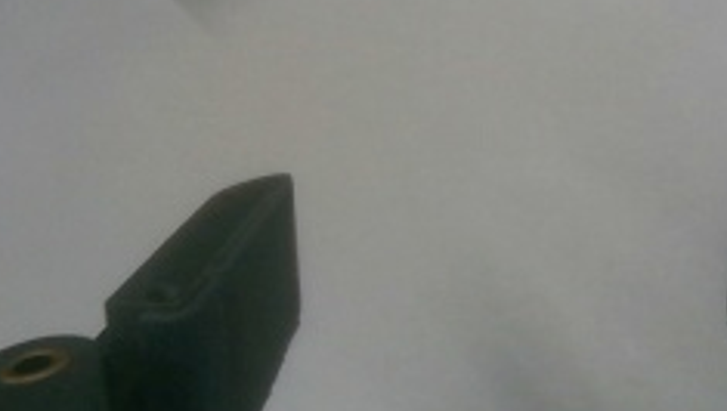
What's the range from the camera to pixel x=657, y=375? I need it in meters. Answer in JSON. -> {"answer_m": 0.154}
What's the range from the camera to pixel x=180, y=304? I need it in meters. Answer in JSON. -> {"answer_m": 0.070}
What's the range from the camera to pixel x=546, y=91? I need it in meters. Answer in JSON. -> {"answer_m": 0.215}
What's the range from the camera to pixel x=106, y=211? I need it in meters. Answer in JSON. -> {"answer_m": 0.225}
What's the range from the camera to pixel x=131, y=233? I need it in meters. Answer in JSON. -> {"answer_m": 0.217}
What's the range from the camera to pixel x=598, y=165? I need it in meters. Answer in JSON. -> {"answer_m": 0.193}
